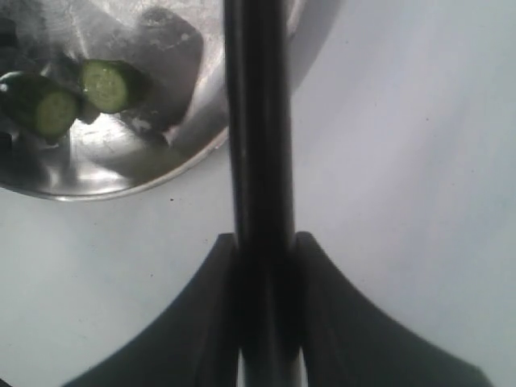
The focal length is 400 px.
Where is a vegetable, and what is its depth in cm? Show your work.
Position in the image: (114, 85)
Opposite edges: (113, 113), (115, 61)
Span in pixels = √((115 - 113)² + (113 - 61)²) = 52 px
Real span ≈ 2.3 cm
Depth = focal length × real span / span in pixels = 400 × 2.3 / 52 = 17.7 cm
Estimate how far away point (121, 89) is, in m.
0.173
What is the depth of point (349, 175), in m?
0.177
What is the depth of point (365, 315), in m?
0.074
